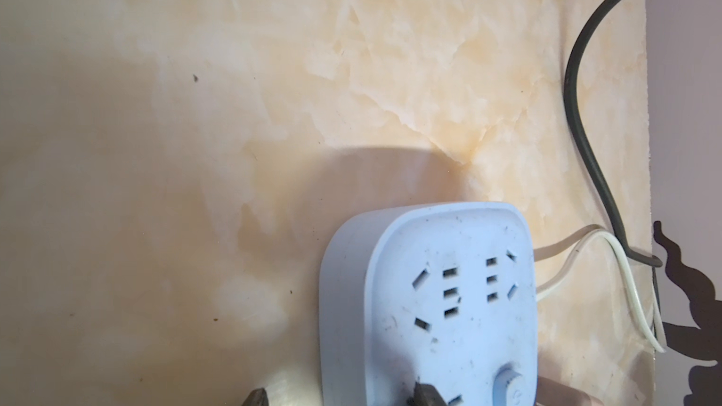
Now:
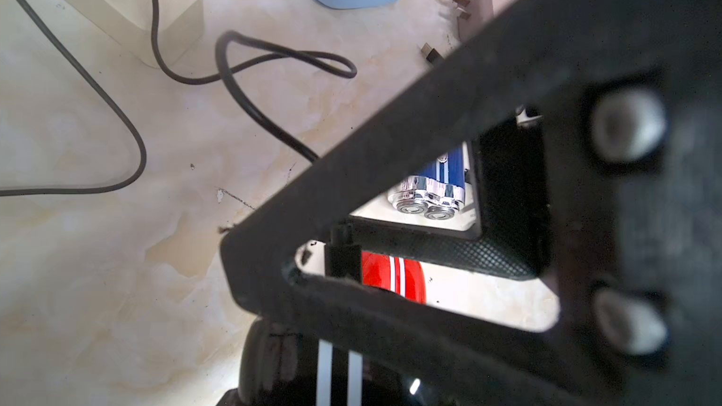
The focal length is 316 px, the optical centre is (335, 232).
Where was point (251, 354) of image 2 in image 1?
moved
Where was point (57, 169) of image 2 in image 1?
out of view
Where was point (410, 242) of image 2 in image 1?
moved
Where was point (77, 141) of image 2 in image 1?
out of view
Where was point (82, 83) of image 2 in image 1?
out of view
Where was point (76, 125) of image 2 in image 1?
out of view
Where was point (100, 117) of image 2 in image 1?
out of view
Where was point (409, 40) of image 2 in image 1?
out of view
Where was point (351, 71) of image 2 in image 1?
out of view
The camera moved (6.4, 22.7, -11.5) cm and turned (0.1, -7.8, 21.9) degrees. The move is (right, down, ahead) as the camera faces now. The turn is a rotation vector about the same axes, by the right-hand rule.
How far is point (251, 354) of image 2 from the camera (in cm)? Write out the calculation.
In image 1: it moved, so can't triangulate
Estimated depth ~ 7.8 cm
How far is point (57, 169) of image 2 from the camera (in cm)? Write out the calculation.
In image 1: out of view, so can't triangulate
Estimated depth ~ 15.4 cm
